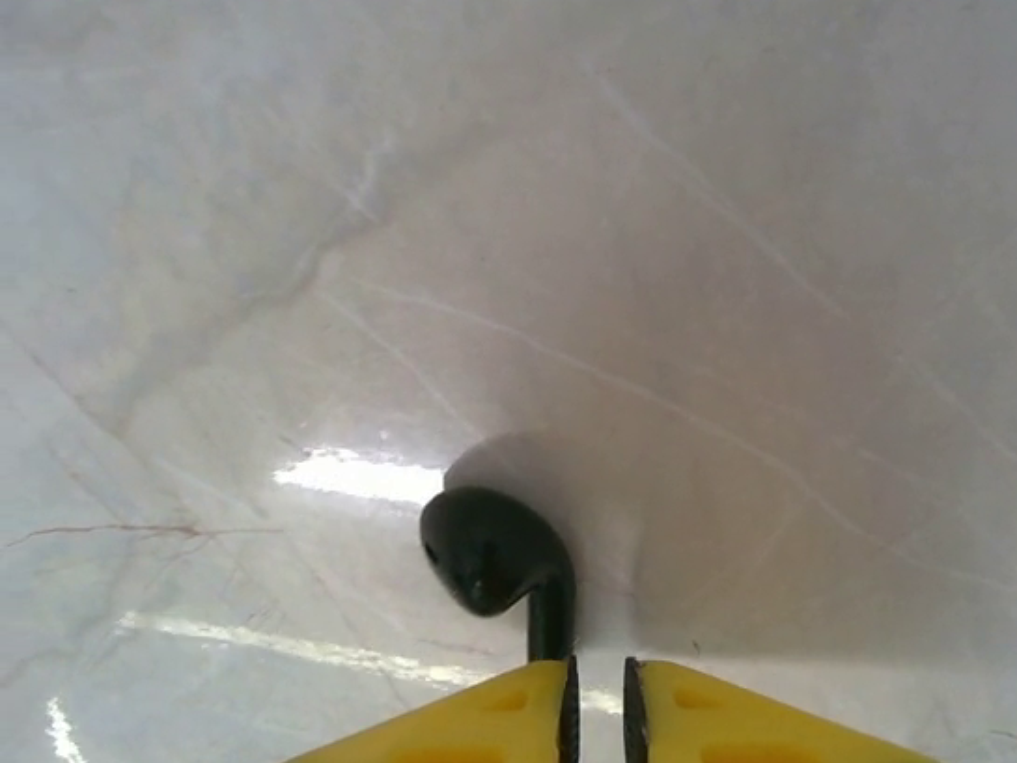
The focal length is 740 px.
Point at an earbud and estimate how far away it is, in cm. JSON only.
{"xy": [495, 554], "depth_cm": 8.7}
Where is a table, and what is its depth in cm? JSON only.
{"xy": [840, 252], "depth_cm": 7.5}
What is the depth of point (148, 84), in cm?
7.6
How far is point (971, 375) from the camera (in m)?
0.078
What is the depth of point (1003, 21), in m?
0.064
